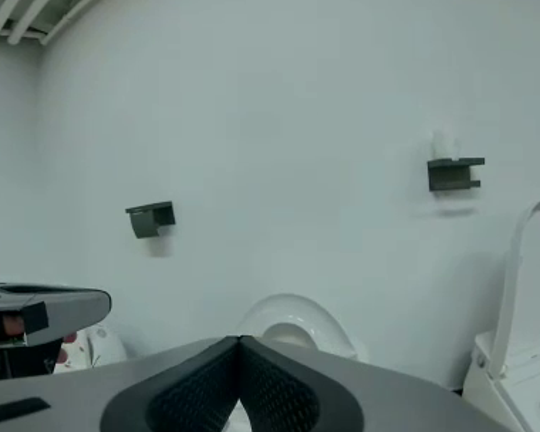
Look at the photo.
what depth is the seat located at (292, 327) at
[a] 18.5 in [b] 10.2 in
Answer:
a
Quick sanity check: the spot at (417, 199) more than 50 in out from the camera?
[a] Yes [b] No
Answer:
b
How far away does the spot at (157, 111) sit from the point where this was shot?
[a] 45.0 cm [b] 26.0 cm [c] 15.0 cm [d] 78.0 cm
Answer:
d
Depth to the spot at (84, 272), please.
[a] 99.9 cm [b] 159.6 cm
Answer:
a
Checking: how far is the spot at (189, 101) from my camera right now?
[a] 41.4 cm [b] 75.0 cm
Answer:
b
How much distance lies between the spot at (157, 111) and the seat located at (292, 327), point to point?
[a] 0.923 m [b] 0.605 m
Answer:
a
